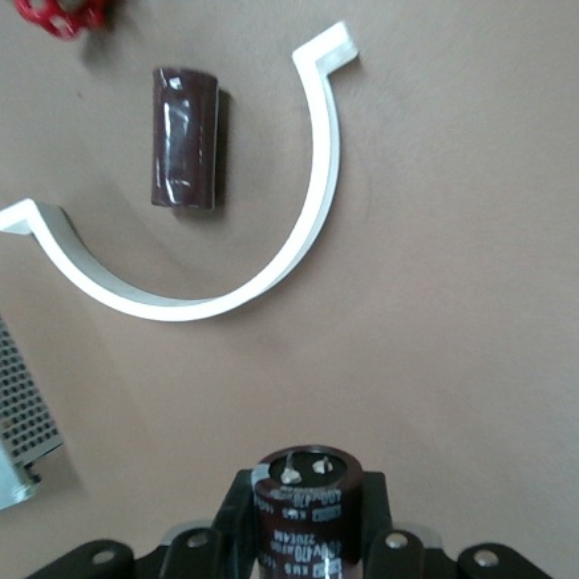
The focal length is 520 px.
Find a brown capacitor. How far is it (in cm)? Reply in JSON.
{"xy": [185, 92], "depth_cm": 22.9}
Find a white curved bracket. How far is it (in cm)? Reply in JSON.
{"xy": [332, 49], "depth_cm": 21.9}
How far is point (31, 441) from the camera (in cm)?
28.5
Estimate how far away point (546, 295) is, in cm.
24.6
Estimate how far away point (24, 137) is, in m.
0.271
